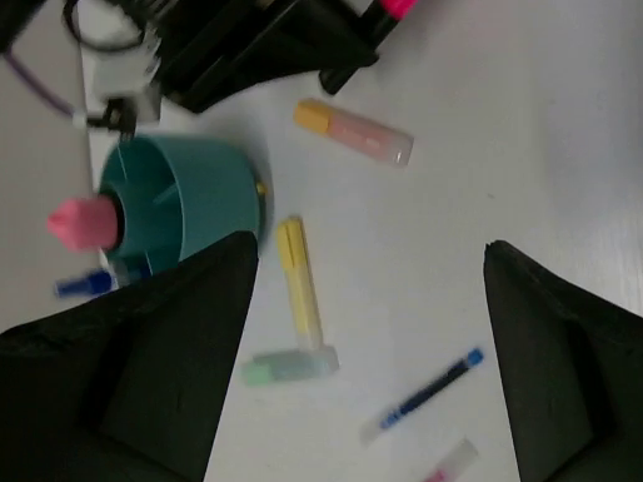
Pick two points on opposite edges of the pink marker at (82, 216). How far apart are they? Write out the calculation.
True span ≈ 3.9 cm
Edge pixels: (81, 199), (85, 249)
Span in the image = √((85 − 81)² + (249 − 199)²) = 50 px
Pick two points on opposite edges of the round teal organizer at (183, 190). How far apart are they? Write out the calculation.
True span ≈ 11.0 cm
Edge pixels: (121, 207), (256, 193)
Span in the image = √((256 − 121)² + (207 − 193)²) = 136 px
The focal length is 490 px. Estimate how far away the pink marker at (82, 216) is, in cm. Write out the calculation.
Depth = focal length × true span / span in the image = 490 × 3.9 / 50 = 38.2 cm
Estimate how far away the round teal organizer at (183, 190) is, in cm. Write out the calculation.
Depth = focal length × true span / span in the image = 490 × 11.0 / 136 = 39.6 cm
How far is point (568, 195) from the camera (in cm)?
30.5
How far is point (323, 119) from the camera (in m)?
0.40
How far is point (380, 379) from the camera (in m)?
0.40
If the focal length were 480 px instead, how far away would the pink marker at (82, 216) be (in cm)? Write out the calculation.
Depth = focal length × true span / span in the image = 480 × 3.9 / 50 = 37.4 cm
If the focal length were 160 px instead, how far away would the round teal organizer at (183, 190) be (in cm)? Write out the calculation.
Depth = focal length × true span / span in the image = 160 × 11.0 / 136 = 12.9 cm
